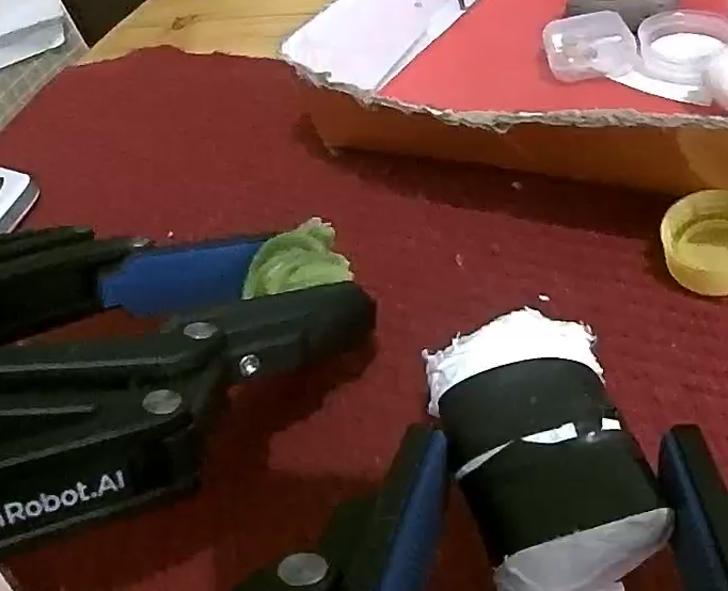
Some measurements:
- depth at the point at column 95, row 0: 111.7 centimeters
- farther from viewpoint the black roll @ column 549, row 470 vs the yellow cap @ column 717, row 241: the yellow cap
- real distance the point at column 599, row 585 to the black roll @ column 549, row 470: 2.1 centimeters
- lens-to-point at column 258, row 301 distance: 14.9 centimeters
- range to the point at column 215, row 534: 17.6 centimeters
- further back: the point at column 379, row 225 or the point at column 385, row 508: the point at column 379, row 225
